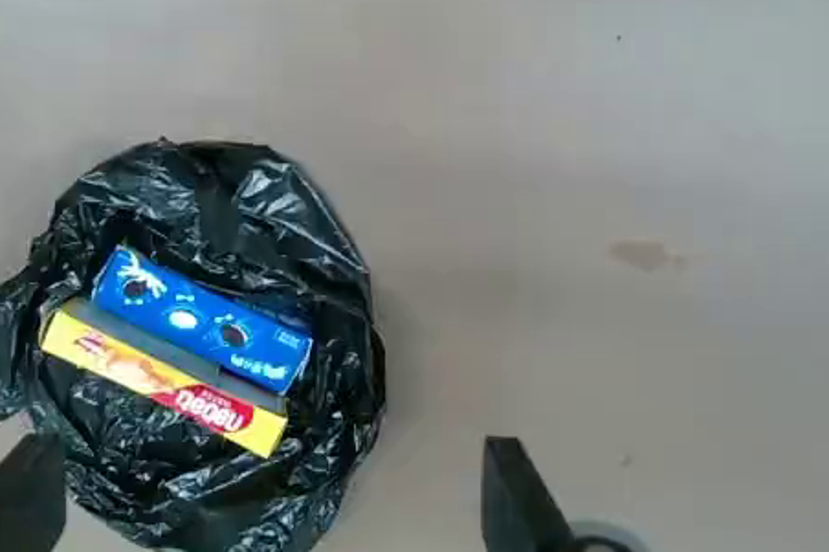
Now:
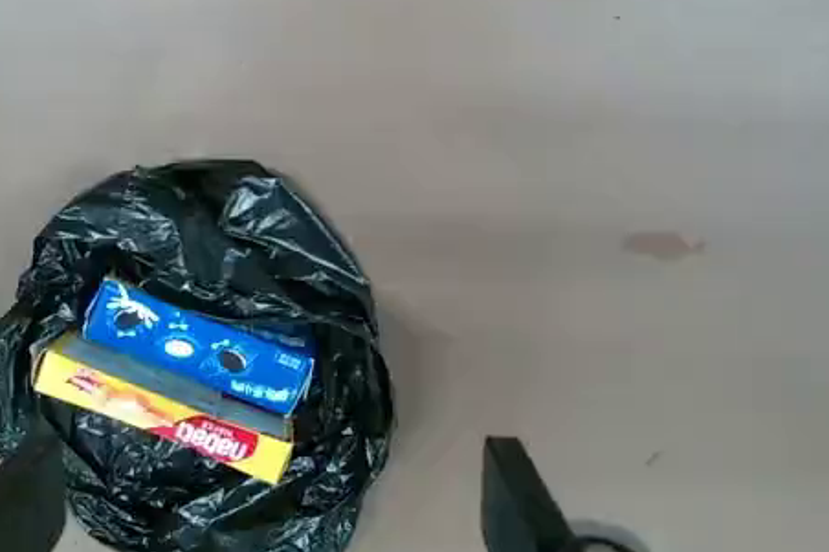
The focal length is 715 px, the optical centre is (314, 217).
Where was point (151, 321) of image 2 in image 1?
[158, 291]
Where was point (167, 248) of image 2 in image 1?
[185, 217]
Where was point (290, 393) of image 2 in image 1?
[287, 371]
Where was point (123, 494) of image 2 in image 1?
[112, 465]
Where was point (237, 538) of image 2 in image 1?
[222, 513]
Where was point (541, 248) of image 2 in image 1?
[534, 251]
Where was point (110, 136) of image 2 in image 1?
[132, 112]
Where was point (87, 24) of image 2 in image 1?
[119, 3]
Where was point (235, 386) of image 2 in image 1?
[235, 360]
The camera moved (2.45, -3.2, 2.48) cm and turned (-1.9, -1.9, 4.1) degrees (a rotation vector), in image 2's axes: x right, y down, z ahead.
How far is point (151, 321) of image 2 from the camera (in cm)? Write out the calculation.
Match in image 1: (158, 291)
Lens distortion: small
Without the rotation = (158, 291) rotated by (1.9, 1.9, -4.1) degrees = (188, 277)
Parallax in y = 277 - 321 = -44 px
Pixels from centre = 277 - 217 = 60 px
Depth = (focal length * move down - pixels from centre * move ahead) / parallax = (715 * (-3.2) - 60 * 2.48) / (-44) = (-2288 - 148.8) / (-44) = -2436.8 / (-44) = 55.4 cm
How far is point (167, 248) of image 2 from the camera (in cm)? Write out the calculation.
Match in image 1: (185, 217)
Lens distortion: small
Without the rotation = (185, 217) rotated by (1.9, 1.9, -4.1) degrees = (209, 202)
Parallax in y = 202 - 248 = -46 px
Pixels from centre = 202 - 217 = -15 px
Depth = (focal length * move down - pixels from centre * move ahead) / parallax = (715 * (-3.2) - (-15) * 2.48) / (-46) = (-2288 - (-37.2)) / (-46) = -2250.8 / (-46) = 48.9 cm
